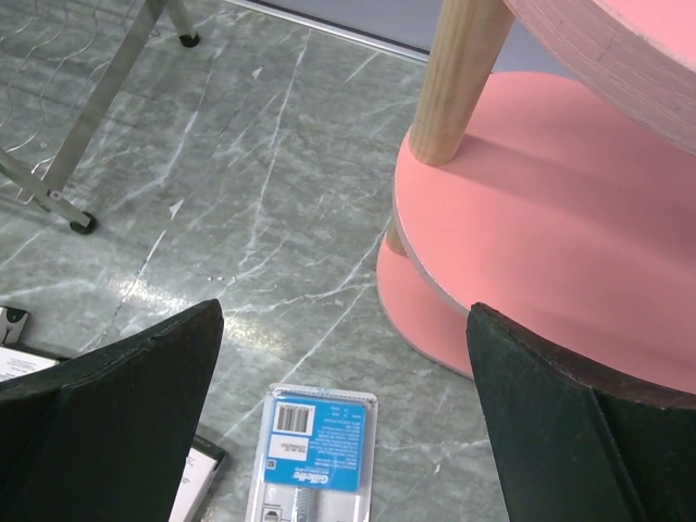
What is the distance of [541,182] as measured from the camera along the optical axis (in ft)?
0.829

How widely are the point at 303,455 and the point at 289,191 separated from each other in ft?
0.860

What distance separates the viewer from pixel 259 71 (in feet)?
1.697

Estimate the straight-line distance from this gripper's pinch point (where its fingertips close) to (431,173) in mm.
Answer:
134

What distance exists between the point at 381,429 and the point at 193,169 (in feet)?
1.101

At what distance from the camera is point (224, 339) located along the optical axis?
41.1 cm

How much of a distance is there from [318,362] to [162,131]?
1.041ft

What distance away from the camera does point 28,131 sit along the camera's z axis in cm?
48.2

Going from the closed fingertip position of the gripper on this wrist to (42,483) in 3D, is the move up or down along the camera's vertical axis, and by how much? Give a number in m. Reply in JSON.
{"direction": "down", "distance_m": 0.017}

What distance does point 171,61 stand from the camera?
519mm

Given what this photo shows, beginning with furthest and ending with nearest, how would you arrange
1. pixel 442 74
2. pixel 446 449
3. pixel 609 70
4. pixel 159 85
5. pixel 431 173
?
pixel 159 85 > pixel 446 449 > pixel 431 173 > pixel 442 74 > pixel 609 70

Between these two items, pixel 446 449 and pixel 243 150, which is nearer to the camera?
pixel 446 449

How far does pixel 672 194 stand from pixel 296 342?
31.7 centimetres

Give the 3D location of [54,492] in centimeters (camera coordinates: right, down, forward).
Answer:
(-5.0, 3.9, 7.0)

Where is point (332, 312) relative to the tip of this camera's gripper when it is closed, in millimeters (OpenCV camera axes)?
(-18, 35, 273)

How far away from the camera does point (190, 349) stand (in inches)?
4.81

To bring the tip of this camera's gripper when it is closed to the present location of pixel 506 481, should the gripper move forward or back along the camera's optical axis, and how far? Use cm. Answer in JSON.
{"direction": "back", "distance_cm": 4.0}

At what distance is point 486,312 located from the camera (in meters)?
0.130

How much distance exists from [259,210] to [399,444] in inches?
10.68

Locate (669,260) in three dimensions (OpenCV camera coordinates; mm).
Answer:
(177, 1, 239)

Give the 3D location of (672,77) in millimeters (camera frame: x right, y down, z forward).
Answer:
(57, -32, 76)

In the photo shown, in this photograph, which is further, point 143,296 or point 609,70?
point 143,296

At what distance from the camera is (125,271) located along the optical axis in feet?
1.413

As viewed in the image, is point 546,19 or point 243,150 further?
point 243,150

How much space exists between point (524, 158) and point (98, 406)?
0.818ft

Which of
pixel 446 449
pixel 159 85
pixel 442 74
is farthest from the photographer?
pixel 159 85

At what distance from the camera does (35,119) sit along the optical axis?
487mm
